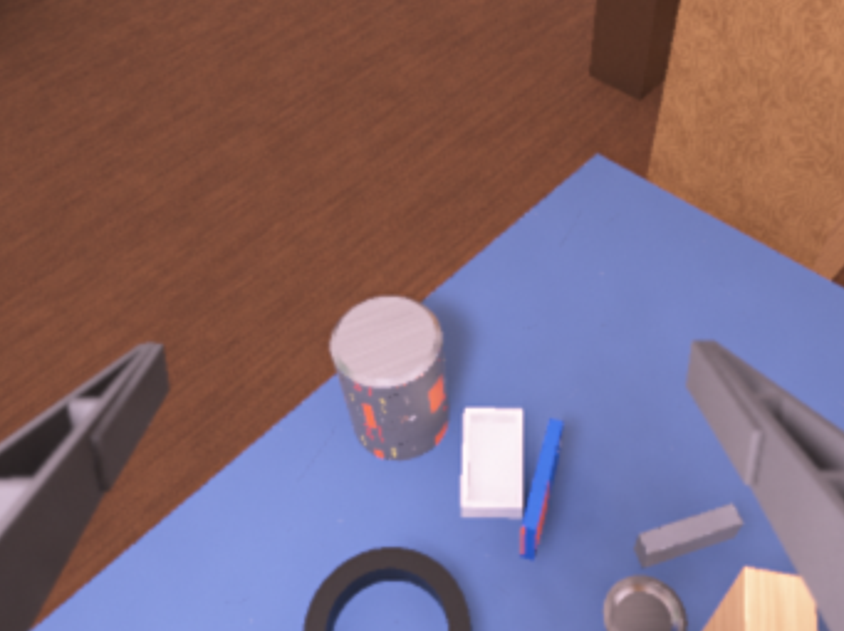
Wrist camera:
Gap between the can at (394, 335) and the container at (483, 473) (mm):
12
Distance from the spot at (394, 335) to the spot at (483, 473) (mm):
129
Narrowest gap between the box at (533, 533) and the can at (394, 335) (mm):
75
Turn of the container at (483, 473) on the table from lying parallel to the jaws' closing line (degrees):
86
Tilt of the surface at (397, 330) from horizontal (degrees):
0
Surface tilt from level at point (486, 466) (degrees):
0
